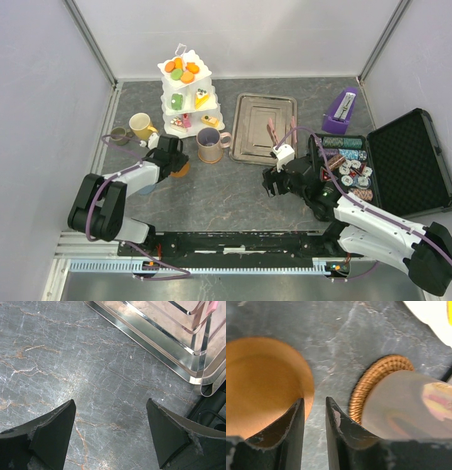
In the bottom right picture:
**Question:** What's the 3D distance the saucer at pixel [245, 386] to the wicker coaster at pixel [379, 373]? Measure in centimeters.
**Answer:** 12.4

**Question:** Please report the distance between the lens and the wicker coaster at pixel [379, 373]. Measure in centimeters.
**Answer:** 19.3

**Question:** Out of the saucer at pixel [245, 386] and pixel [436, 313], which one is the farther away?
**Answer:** pixel [436, 313]

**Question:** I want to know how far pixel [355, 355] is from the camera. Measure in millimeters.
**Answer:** 175

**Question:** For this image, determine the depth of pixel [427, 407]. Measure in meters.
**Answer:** 0.154

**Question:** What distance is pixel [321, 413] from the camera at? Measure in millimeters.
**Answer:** 177

